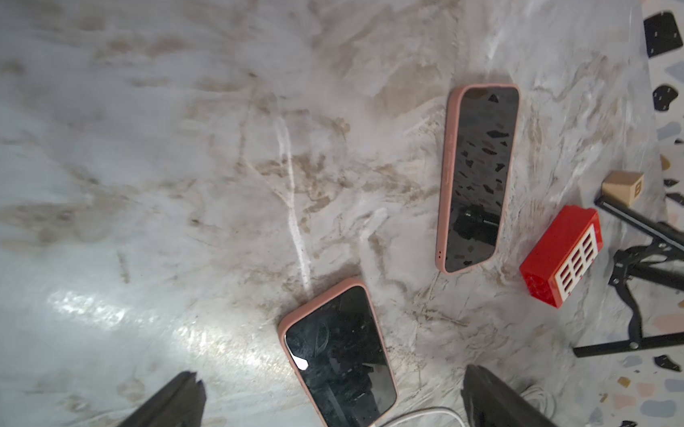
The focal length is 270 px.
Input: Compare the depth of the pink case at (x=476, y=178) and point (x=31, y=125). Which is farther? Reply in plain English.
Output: Depth comparison of the pink case at (x=476, y=178) and point (x=31, y=125): the farther is the pink case at (x=476, y=178).
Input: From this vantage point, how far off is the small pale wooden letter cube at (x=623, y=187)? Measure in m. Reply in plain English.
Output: Seen from the camera, the small pale wooden letter cube at (x=623, y=187) lies at a depth of 0.358 m.
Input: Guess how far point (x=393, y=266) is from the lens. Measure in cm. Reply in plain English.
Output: Point (x=393, y=266) sits 23.0 cm from the camera.
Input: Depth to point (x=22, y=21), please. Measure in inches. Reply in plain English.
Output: Point (x=22, y=21) has a depth from the camera of 4.2 in.
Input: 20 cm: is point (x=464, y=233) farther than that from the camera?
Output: Yes
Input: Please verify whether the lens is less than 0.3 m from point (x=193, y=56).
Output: Yes
